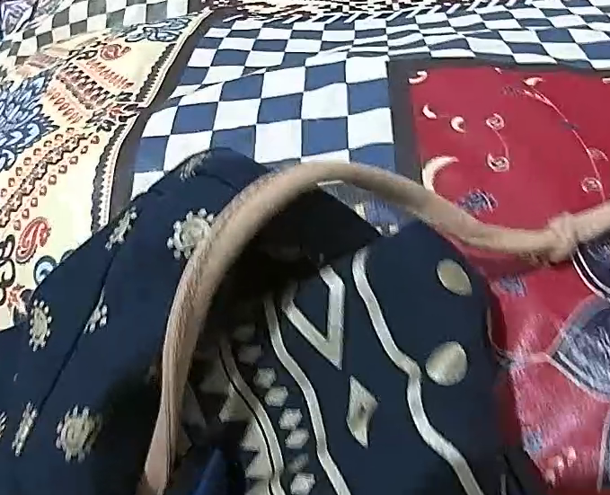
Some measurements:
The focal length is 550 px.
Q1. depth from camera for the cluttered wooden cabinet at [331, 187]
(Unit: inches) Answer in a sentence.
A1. This photo doesn't show any cluttered wooden cabinet.

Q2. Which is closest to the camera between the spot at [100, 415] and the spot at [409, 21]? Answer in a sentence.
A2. That would be the spot at [100, 415].

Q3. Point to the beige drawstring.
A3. [556, 240]

